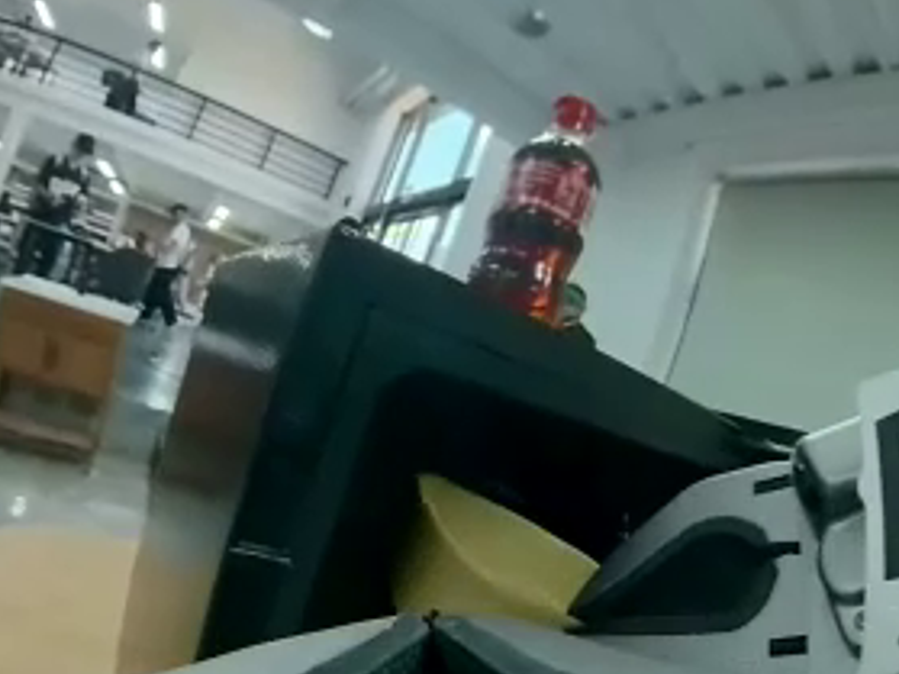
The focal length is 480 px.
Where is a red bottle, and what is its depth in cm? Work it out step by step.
Pixel: (536, 204)
Endpoints: (503, 189), (587, 220)
Size in the image = √((587 − 503)² + (220 − 189)²) = 90 px
True size ≈ 5.3 cm
Distance from the camera = focal length × true size / size in the image = 480 × 5.3 / 90 = 28.3 cm
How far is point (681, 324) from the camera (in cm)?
236.3
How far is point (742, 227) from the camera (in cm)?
218.1
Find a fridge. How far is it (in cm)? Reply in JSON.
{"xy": [333, 424], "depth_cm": 16.4}
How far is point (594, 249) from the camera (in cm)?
280.3
